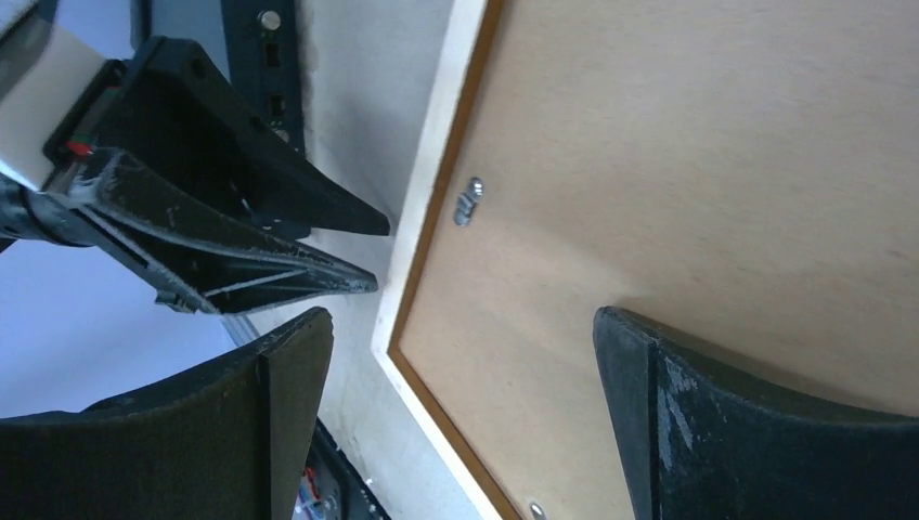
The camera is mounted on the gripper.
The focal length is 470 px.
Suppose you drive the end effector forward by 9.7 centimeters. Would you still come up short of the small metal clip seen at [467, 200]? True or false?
False.
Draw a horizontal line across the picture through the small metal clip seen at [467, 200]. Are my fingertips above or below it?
Below.
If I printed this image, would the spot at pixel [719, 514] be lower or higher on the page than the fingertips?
Lower.
